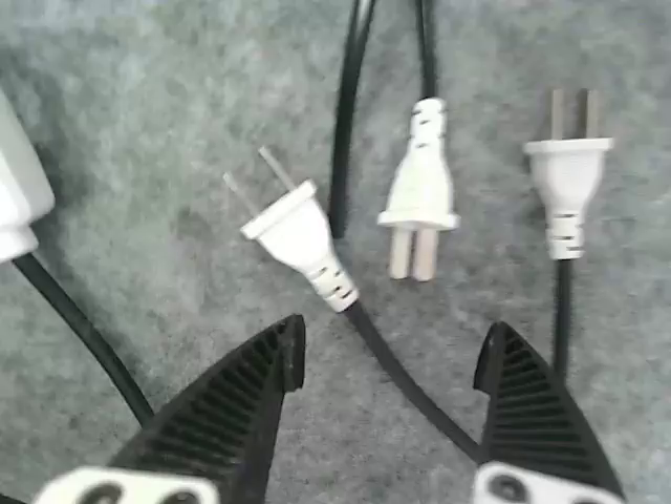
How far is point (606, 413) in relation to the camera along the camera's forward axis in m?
0.188

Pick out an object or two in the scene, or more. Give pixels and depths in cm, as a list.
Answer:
- tilted plug (296, 236): 13.6 cm

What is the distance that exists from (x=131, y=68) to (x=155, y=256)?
0.175ft

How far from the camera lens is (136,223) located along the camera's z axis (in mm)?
140

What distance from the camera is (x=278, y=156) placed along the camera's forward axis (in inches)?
5.69

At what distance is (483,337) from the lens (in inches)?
6.70

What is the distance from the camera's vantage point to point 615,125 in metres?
0.167

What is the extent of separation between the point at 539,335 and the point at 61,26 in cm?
18.0

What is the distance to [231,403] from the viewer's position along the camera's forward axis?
96mm

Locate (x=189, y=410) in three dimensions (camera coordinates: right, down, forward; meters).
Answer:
(-0.030, 0.030, 0.091)

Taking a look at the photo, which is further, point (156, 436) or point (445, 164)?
point (445, 164)

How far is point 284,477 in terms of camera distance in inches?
6.45

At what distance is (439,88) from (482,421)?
0.390 ft

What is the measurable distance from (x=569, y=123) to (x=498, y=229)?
4.3 cm

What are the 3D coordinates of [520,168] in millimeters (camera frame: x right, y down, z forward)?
(60, -29, 161)

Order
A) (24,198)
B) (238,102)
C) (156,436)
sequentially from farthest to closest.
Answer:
(238,102) → (24,198) → (156,436)

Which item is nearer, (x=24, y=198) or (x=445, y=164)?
(x=24, y=198)

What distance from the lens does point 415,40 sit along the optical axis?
14.8cm
